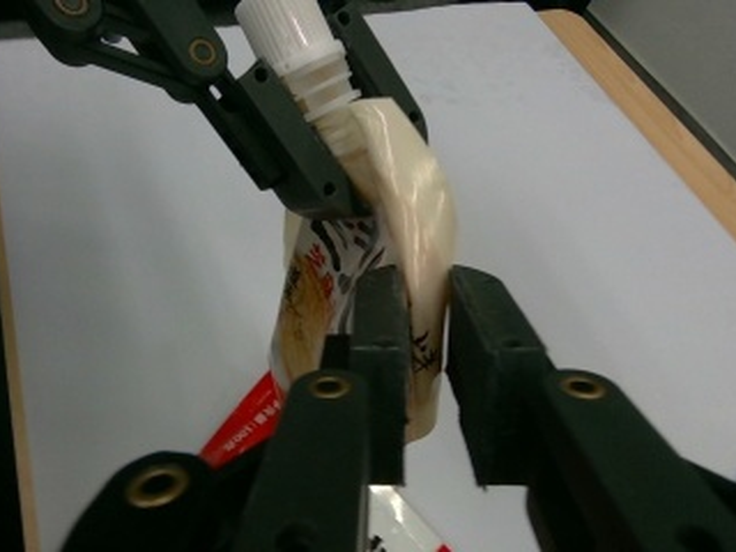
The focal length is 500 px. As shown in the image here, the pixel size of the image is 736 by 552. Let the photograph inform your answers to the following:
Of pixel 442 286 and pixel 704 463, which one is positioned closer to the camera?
pixel 442 286

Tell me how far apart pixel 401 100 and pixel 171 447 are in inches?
8.45

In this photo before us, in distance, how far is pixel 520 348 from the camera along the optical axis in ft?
0.239

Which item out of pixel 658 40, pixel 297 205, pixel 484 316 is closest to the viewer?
pixel 484 316

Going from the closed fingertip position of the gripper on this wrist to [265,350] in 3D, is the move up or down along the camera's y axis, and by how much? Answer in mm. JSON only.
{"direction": "down", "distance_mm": 37}

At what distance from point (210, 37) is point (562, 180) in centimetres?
35.5

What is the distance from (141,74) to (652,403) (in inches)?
12.90

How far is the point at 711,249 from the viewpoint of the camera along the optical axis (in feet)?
1.258

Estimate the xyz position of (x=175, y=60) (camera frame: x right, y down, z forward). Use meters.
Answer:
(-0.037, -0.042, 0.098)

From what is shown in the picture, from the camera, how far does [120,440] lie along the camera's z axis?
0.833 feet

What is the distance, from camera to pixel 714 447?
0.977 feet

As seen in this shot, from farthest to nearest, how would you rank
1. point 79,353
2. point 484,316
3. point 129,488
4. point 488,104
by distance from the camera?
point 488,104 > point 79,353 > point 484,316 > point 129,488

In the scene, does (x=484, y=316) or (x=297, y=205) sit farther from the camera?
(x=297, y=205)

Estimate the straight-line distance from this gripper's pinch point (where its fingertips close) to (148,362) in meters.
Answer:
0.215

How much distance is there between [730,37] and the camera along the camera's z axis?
120.9 cm

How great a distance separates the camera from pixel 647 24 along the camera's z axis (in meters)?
1.370

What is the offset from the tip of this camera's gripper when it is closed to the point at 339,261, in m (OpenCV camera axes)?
(-0.019, -0.010, 0.013)

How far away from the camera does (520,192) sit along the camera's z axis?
1.267 ft

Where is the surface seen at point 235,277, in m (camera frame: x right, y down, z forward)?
(-0.082, 0.001, 0.312)

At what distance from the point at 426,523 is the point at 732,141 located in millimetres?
1503

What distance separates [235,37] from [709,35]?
4.417ft

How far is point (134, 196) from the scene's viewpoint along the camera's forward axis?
332 mm

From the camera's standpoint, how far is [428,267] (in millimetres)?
93

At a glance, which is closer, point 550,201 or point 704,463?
point 704,463

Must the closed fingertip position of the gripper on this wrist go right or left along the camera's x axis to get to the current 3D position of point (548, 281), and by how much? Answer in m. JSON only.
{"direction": "right", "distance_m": 0.114}

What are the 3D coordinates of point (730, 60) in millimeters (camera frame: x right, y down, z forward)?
(919, -546, 1231)

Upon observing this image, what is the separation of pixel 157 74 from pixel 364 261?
0.057 meters
